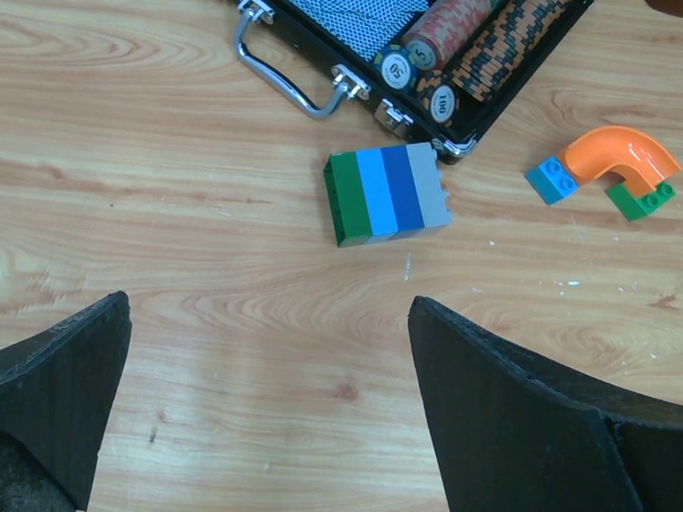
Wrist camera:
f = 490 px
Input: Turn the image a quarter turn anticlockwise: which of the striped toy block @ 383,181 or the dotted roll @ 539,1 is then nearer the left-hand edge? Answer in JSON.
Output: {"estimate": "the dotted roll"}
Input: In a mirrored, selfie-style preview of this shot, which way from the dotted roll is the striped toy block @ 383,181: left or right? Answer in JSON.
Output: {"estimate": "right"}
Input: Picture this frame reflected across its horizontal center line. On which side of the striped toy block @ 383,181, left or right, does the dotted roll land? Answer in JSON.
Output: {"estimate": "right"}
